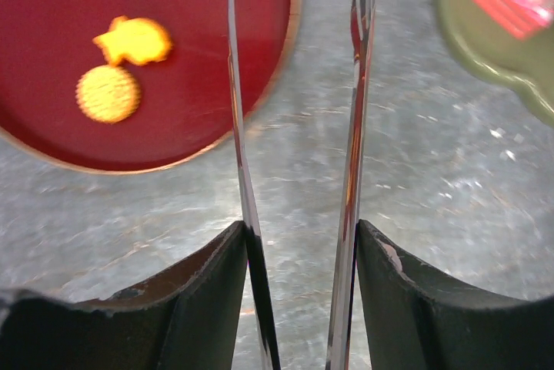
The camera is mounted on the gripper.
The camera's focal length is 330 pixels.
Q: If the round yellow biscuit switched sides relative to the gripper, would it end up on the camera's right? Answer in JSON.
A: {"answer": "yes"}
Q: If the gripper must move away from the round yellow biscuit, should it shift left or right in this view? Answer in JSON.
A: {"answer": "right"}
Q: To centre the red tray near (35,50) in a zoomed-in view, which direction should the image itself be dragged, right or left? Answer in JSON.
A: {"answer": "right"}
